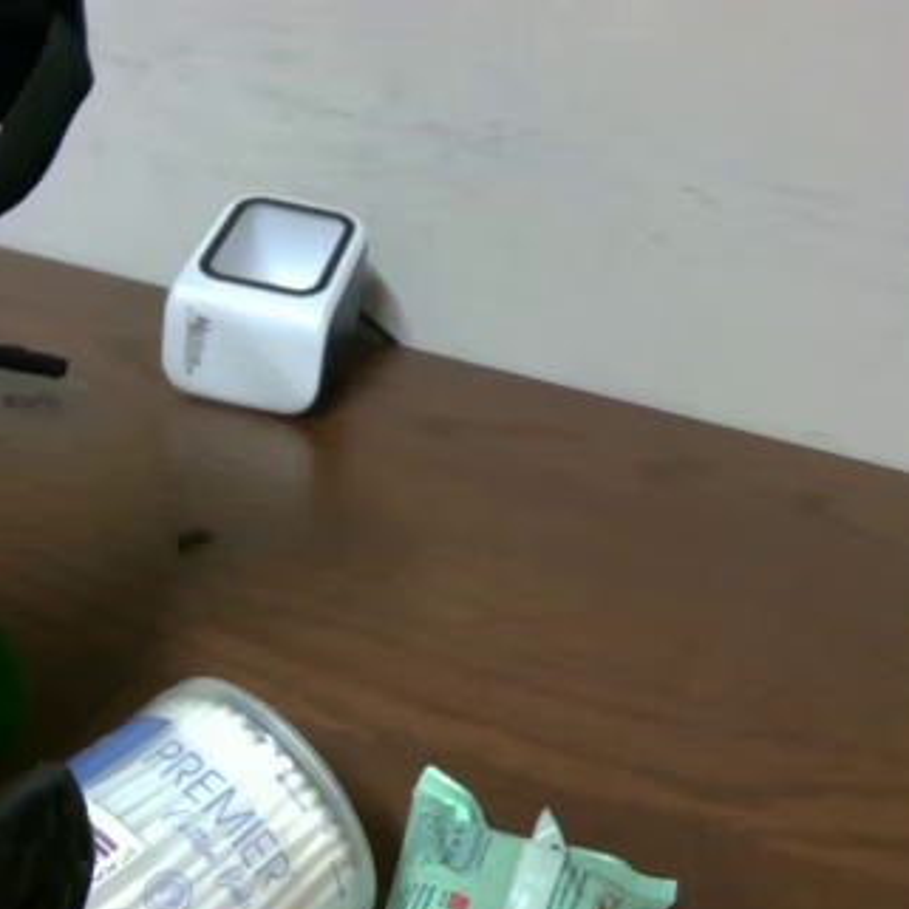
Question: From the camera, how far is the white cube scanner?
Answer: ~48.9 cm.

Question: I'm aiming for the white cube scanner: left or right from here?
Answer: Left.

